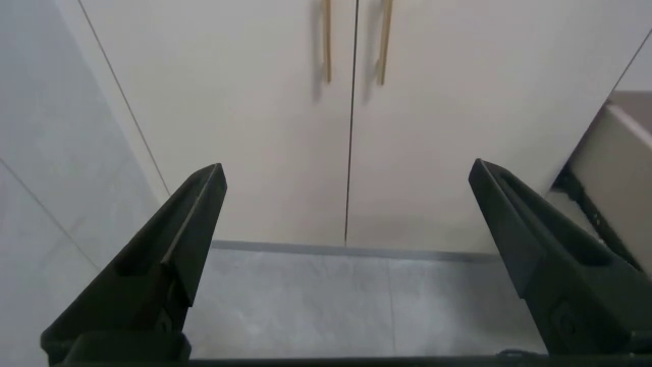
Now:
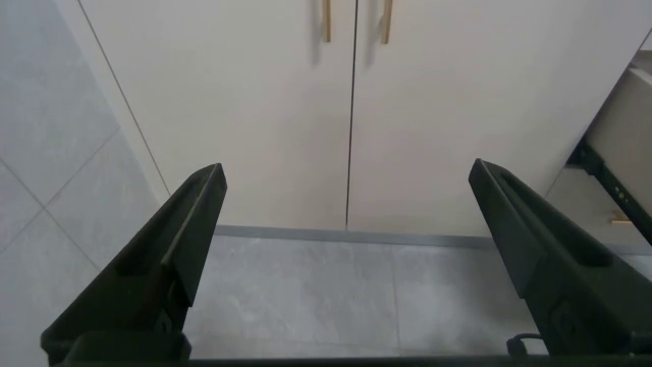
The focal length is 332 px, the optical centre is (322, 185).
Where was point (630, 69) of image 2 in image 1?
[607, 105]
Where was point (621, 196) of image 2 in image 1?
[598, 222]
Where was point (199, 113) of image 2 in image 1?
[207, 142]
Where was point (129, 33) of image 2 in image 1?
[145, 72]
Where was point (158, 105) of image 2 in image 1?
[169, 135]
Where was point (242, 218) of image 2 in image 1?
[244, 232]
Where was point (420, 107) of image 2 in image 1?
[413, 138]
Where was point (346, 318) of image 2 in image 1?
[345, 330]
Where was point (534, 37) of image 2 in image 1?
[517, 78]
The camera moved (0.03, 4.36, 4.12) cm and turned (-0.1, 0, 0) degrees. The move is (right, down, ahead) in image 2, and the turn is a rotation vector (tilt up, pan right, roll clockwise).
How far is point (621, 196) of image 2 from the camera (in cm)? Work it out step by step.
In image 1: (598, 222)
Lens distortion: too large to triangulate
Estimated depth ≈ 50.4 cm
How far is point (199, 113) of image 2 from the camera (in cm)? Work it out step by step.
In image 1: (207, 142)
Lens distortion: small
Corrected for the turn = (207, 142) rotated by (0.1, 0, 0) degrees = (207, 141)
Parallax in y = 141 - 113 = 28 px
Pixels from centre = 141 - 185 = -44 px
Depth = (focal length * move down - pixels from centre * move ahead) / parallax = (332 * 4.36 - (-44) * 4.12) / 28 = (1447.52 - (-181.28)) / 28 = 1628.8 / 28 = 58.2 cm
